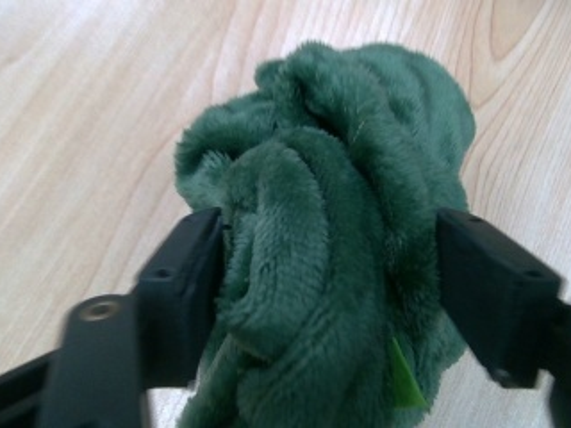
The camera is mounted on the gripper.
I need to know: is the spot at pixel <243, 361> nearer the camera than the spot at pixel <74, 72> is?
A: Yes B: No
A

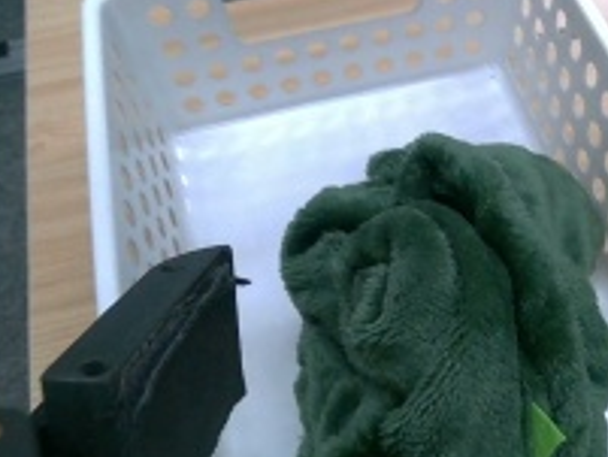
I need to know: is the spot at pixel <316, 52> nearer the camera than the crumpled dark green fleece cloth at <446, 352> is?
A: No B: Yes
A

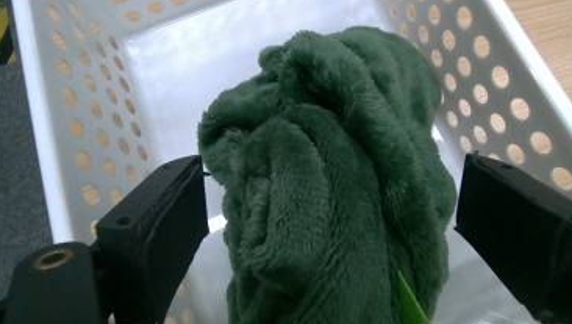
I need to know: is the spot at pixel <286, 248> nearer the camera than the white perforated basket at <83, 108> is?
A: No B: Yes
B

